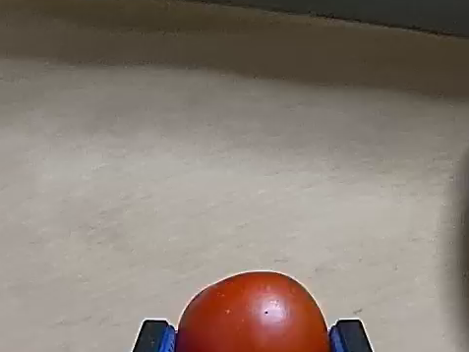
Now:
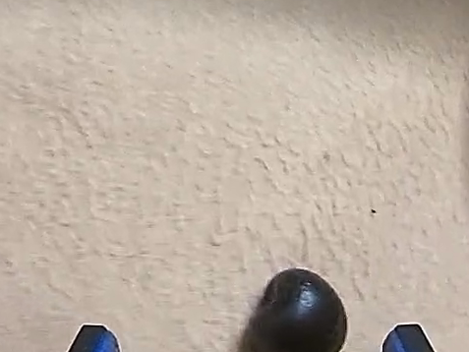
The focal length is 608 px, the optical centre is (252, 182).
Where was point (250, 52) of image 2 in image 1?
[261, 185]
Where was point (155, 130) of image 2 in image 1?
[185, 251]
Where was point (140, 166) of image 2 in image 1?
[172, 279]
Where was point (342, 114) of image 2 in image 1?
[335, 233]
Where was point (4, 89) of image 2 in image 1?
[67, 219]
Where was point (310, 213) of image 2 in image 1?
hidden
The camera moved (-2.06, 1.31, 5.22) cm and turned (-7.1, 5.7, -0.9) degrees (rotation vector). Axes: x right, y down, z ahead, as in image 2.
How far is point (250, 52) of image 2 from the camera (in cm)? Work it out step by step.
Same point in image 1: (261, 185)
Lens distortion: small
Corrected for the turn = (261, 185) rotated by (7.1, -5.7, 0.9) degrees = (201, 109)
Parallax in y = 109 − 52 = 57 px
Pixels from centre = 109 − 182 = -73 px
Depth = (focal length × move down − pixels from centre × move ahead) / parallax = (608 × 1.31 − (-73) × 5.22) / 57 = (796.48 − (-381.06)) / 57 = 1177.54 / 57 = 20.7 cm
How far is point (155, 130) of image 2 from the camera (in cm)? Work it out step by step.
Same point in image 1: (185, 251)
Lens distortion: small
Corrected for the turn = (185, 251) rotated by (7.1, -5.7, 0.9) degrees = (123, 174)
Parallax in y = 174 − 130 = 44 px
Pixels from centre = 174 − 182 = -8 px
Depth = (focal length × move down − pixels from centre × move ahead) / parallax = (608 × 1.31 − (-8) × 5.22) / 44 = (796.48 − (-41.76)) / 44 = 838.24 / 44 = 19.1 cm
